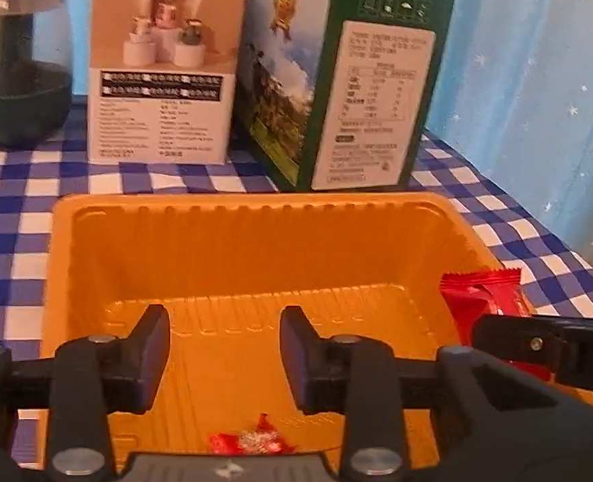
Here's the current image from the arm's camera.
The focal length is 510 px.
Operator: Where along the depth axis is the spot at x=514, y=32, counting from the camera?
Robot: 72.4 cm
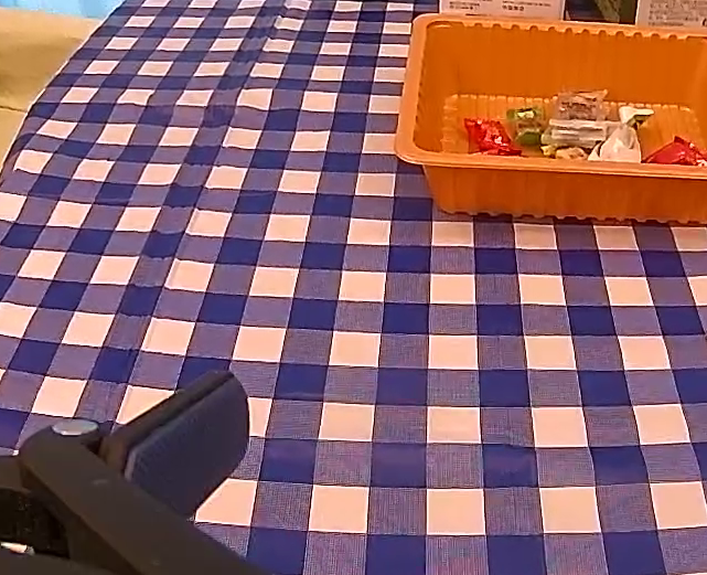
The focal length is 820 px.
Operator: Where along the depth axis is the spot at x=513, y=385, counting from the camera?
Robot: 45.3 cm
